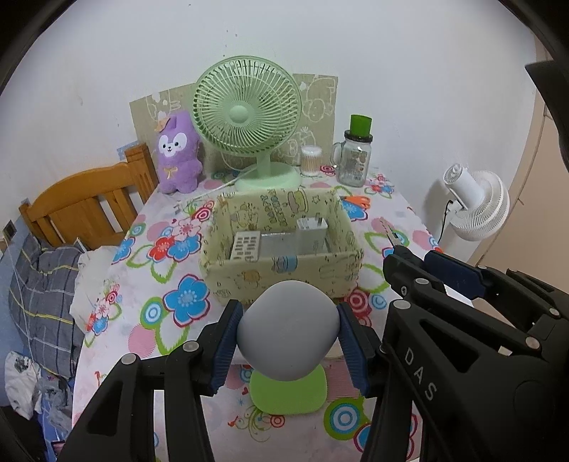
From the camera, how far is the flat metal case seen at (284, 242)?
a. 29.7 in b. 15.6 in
b.
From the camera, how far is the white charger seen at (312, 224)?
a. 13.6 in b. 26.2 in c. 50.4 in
a.
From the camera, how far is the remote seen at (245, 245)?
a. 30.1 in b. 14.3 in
b.
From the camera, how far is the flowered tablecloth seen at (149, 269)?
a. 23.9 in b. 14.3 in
b.
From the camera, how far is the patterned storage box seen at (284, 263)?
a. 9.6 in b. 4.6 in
a.
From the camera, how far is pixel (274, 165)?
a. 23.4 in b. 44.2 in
a.
